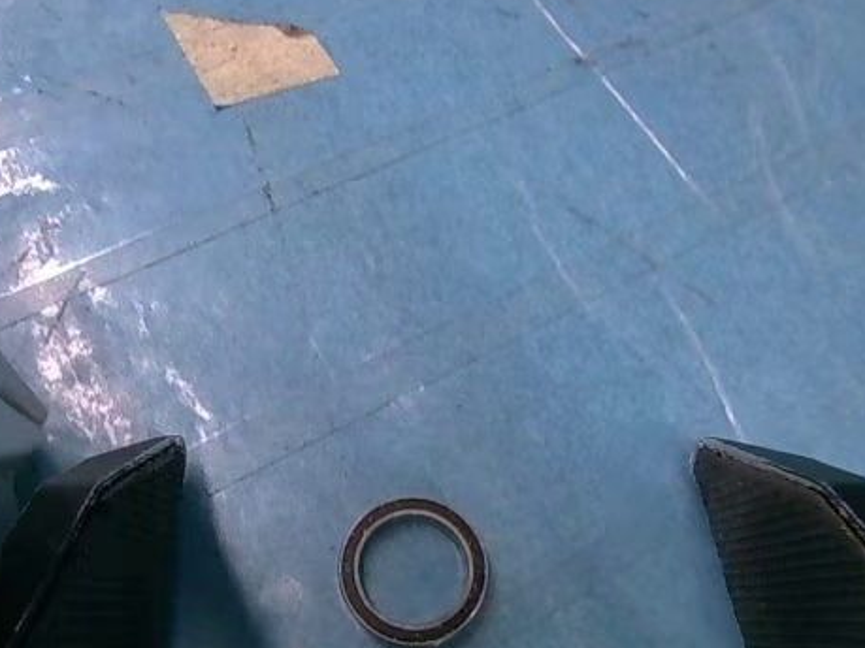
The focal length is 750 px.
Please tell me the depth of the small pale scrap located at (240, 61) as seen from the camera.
Looks like 14.1 centimeters.
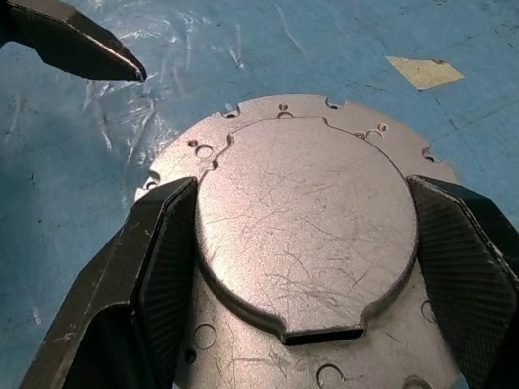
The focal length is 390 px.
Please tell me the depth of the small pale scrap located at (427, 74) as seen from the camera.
Looks like 18.8 centimeters.
